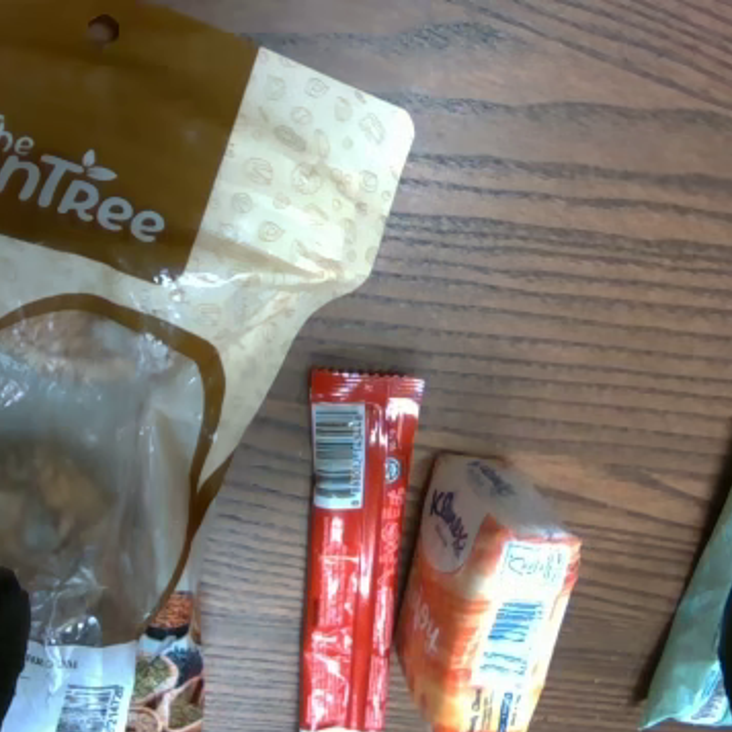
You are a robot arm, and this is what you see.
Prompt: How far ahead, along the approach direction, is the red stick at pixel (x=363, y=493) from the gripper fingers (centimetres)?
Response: 9.3

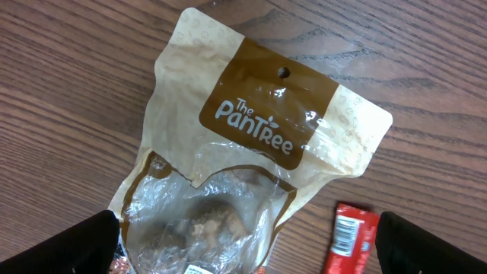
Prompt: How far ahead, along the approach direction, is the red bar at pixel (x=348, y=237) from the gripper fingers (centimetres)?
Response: 6.9

